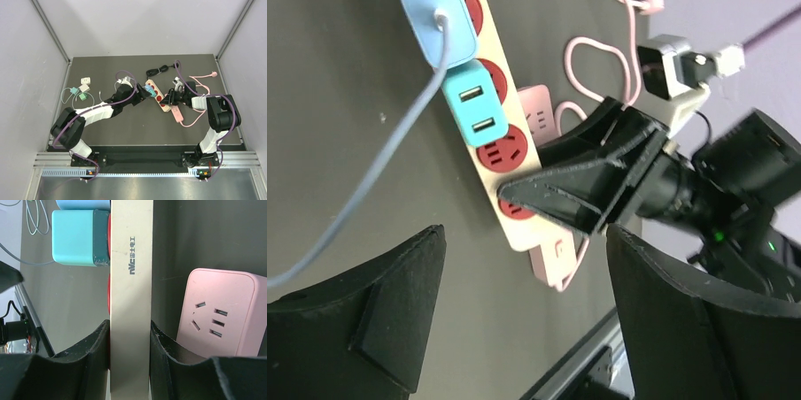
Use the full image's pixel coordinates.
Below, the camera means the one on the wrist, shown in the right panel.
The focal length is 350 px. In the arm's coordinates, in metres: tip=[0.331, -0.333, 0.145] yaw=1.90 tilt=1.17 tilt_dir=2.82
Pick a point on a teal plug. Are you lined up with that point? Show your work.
Teal plug: pixel (475, 107)
Going straight down, the gripper lands at: (369, 213)
Offset right in the picture ~ 0.013 m
Offset up in the picture ~ 0.059 m
Picture right, in the arm's axes = (cos(yaw), sin(yaw)) = (cos(1.90), sin(1.90)) = (-0.323, 0.946)
Picture up, in the arm's axes = (-sin(yaw), cos(yaw)) = (-0.946, -0.323)
Move = offset right * picture right + offset up * picture up = 0.013 * (-0.323, 0.946) + 0.059 * (-0.946, -0.323) = (-0.060, -0.007) m
Goal = tip + move = (0.331, -0.333) + (-0.060, -0.007) = (0.271, -0.340) m
Length of the move = sqrt((-0.060)**2 + (-0.007)**2) = 0.060 m
Lined up (within 0.02 m)? 0.060 >= 0.02, so no
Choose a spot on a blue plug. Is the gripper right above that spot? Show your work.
Blue plug: pixel (440, 14)
Going straight down, the gripper lands at: (369, 213)
Offset right in the picture ~ -0.014 m, ignoring height (the point only appears right of the landing spot because of the viewpoint)
Offset up in the picture ~ 0.097 m
Picture right, in the arm's axes = (cos(yaw), sin(yaw)) = (cos(1.90), sin(1.90)) = (-0.323, 0.946)
Picture up, in the arm's axes = (-sin(yaw), cos(yaw)) = (-0.946, -0.323)
Move = offset right * picture right + offset up * picture up = -0.014 * (-0.323, 0.946) + 0.097 * (-0.946, -0.323) = (-0.087, -0.045) m
Goal = tip + move = (0.331, -0.333) + (-0.087, -0.045) = (0.244, -0.378) m
Length of the move = sqrt((-0.087)**2 + (-0.045)**2) = 0.098 m
Lined up (within 0.02 m)? 0.098 >= 0.02, so no
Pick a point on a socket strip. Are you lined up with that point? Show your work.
Socket strip: pixel (532, 233)
Going straight down, the gripper lands at: (369, 213)
Offset right in the picture ~ 0.110 m
Offset up in the picture ~ -0.026 m
Picture right, in the arm's axes = (cos(yaw), sin(yaw)) = (cos(1.90), sin(1.90)) = (-0.323, 0.946)
Picture up, in the arm's axes = (-sin(yaw), cos(yaw)) = (-0.946, -0.323)
Move = offset right * picture right + offset up * picture up = 0.110 * (-0.323, 0.946) + (-0.026) * (-0.946, -0.323) = (-0.011, 0.112) m
Goal = tip + move = (0.331, -0.333) + (-0.011, 0.112) = (0.320, -0.221) m
Length of the move = sqrt((-0.011)**2 + 0.112**2) = 0.113 m
Lined up (within 0.02 m)? 0.113 >= 0.02, so no
